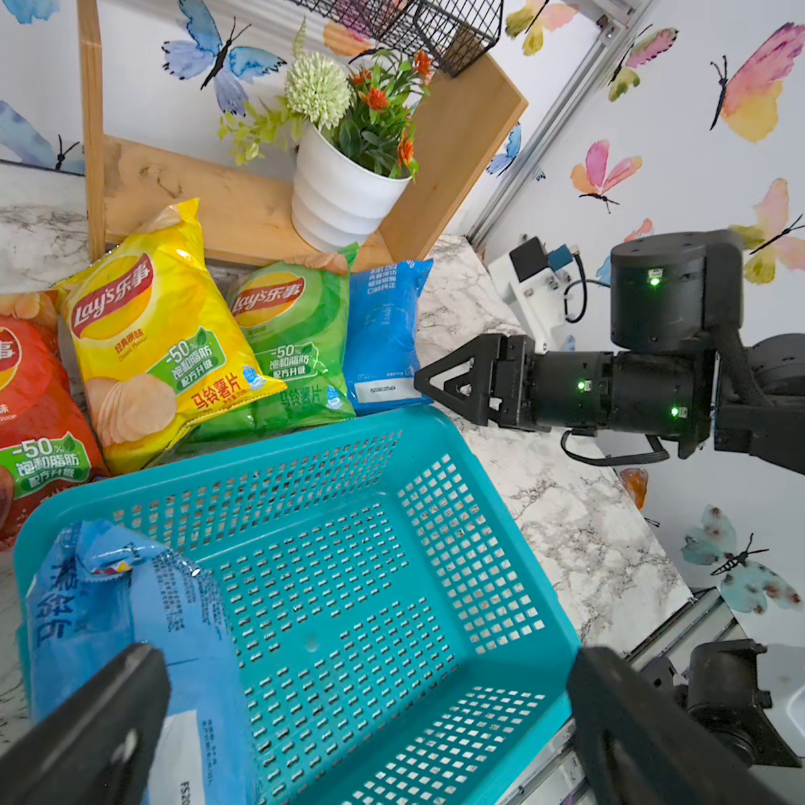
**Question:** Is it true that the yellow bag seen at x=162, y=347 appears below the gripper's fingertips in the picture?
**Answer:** Nope.

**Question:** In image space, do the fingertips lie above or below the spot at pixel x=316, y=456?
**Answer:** In the photo, the fingertips are below the spot at pixel x=316, y=456.

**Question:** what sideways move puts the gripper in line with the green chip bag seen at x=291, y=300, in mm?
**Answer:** Close to 71 millimetres to the left.

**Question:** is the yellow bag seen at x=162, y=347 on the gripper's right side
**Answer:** Nope.

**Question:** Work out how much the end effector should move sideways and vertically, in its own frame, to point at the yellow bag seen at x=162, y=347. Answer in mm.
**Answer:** Move 156 millimetres to the left and 28 millimetres down.

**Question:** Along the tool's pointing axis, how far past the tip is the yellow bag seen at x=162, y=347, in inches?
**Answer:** 10.5 inches ahead.

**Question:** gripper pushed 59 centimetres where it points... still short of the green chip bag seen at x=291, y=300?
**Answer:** Nope.

